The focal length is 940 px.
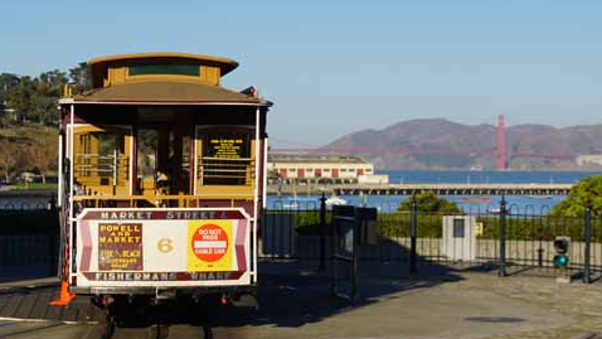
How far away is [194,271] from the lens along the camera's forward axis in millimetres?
13941

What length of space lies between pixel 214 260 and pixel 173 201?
2.21 meters

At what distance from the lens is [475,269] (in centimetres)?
2671

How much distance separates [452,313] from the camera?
17.9 metres

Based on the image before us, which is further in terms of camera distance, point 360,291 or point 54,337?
point 360,291

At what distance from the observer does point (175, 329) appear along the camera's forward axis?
598 inches

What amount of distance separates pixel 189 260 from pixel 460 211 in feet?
74.3

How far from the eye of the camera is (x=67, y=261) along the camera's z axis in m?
14.5

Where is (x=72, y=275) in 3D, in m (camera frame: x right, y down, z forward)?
(-3.35, 1.55, 13.74)

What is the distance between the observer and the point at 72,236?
13.9 meters

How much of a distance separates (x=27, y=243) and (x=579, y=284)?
736 inches

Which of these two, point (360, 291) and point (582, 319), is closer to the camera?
point (582, 319)

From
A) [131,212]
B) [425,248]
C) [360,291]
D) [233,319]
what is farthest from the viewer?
[425,248]

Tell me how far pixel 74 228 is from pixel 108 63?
3.64 meters

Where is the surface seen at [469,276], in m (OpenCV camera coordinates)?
(4.36, 2.78, 24.70)

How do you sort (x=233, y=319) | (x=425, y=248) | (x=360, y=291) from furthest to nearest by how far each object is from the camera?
(x=425, y=248) > (x=360, y=291) > (x=233, y=319)

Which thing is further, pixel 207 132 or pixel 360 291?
pixel 360 291

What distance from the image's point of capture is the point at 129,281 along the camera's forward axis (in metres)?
13.8

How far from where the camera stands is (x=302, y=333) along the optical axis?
50.1 ft

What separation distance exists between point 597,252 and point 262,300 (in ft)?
48.8

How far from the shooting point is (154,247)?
13834mm

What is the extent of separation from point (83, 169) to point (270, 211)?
49.7 feet

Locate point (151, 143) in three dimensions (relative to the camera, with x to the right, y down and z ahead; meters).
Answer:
(-2.66, -0.47, 16.67)
